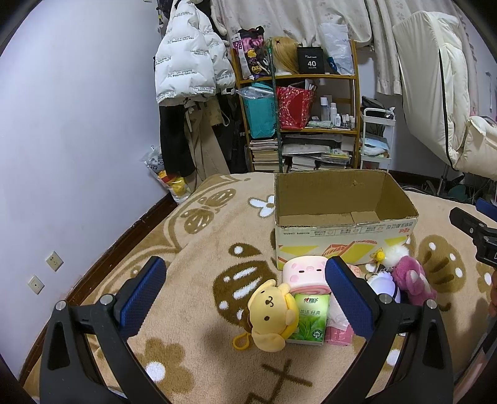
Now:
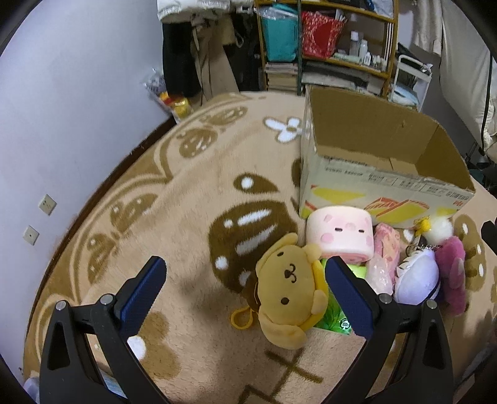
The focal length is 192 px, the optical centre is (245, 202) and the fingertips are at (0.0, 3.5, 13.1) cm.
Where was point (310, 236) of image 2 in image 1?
[284, 280]
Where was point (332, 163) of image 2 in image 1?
[287, 229]
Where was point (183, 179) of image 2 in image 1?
[190, 249]
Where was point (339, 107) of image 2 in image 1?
[299, 185]
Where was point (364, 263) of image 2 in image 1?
[327, 292]
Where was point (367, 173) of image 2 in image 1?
[312, 231]
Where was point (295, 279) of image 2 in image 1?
[272, 304]
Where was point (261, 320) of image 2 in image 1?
[253, 337]
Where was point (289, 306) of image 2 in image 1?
[270, 321]
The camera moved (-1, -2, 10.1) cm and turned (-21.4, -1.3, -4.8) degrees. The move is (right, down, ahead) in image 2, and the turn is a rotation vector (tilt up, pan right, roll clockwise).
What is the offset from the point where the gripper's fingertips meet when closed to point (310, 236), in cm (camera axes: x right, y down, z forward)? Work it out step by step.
Match in image 1: (284, 280)
Lens distortion: too large to triangulate
Depth by eye ≈ 19.1 cm
Right of the camera ≈ 6.8 cm
Down from the camera ≈ 3.5 cm
From the fingertips = (right, down, depth) − fingertips = (6.8, 3.5, 19.1) − (0.0, 3.5, 13.1) = (6.8, 0.0, 6.0) cm
Between the fingers? no
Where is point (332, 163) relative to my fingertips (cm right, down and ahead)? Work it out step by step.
Match in image 1: (287, 229)
Lens distortion: too large to triangulate
Depth by eye ≈ 14.3 cm
Right of the camera ≈ 7.1 cm
Down from the camera ≈ -3.2 cm
From the fingertips = (right, down, depth) − fingertips = (7.1, -3.2, 14.3) − (0.0, 3.5, 13.1) = (7.1, -6.7, 1.2) cm
Between the fingers? no
